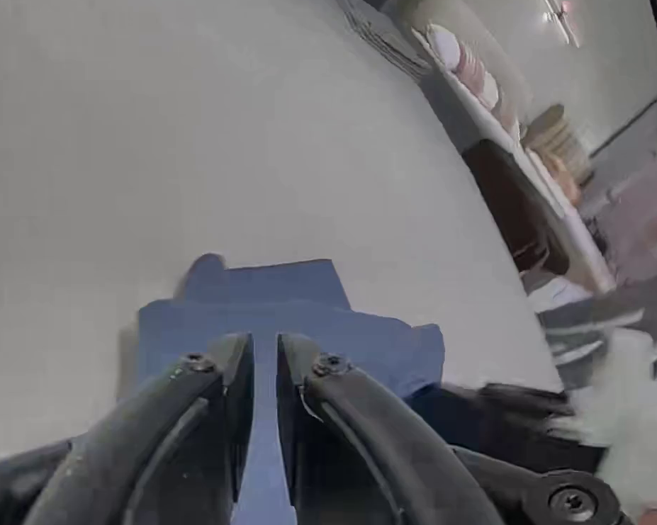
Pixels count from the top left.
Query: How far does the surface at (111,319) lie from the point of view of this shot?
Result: 18 centimetres.
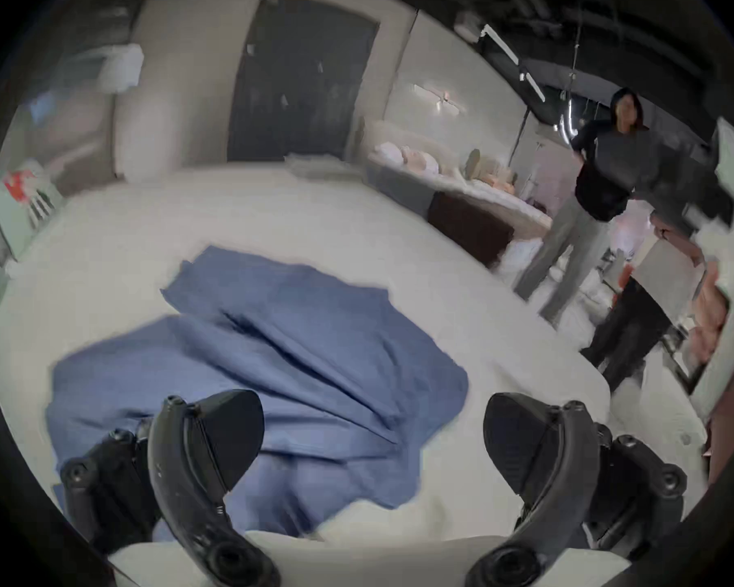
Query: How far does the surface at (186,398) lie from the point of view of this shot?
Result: 16 centimetres.
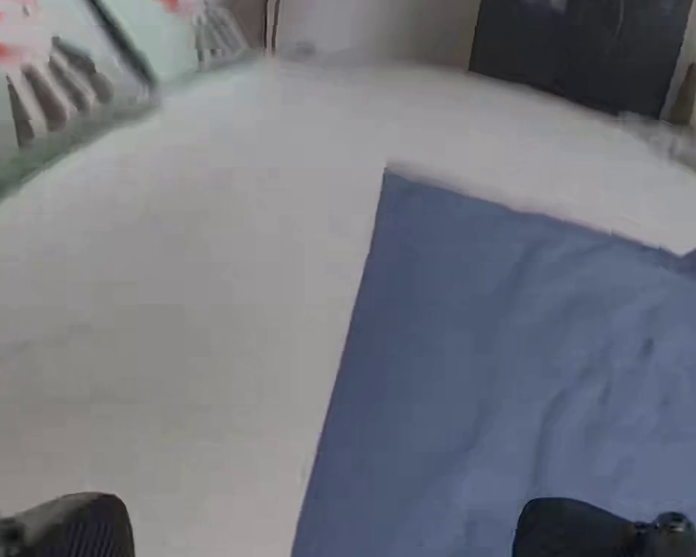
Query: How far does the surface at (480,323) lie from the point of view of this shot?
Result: 32 centimetres.
